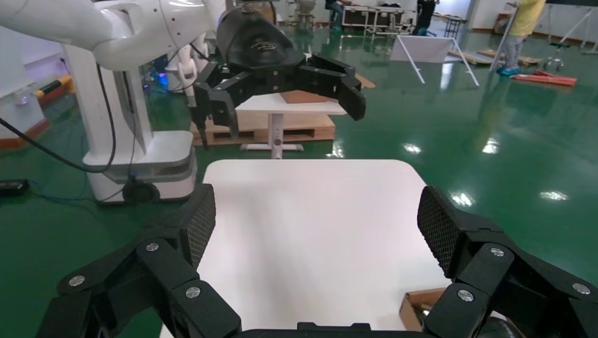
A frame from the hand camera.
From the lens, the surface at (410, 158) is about 241.4 cm away.
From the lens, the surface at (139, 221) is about 167.8 cm away.
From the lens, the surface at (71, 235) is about 159.9 cm away.
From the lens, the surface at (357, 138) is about 271.4 cm away.
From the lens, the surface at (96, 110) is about 127.5 cm away.
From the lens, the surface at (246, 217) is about 69.6 cm away.
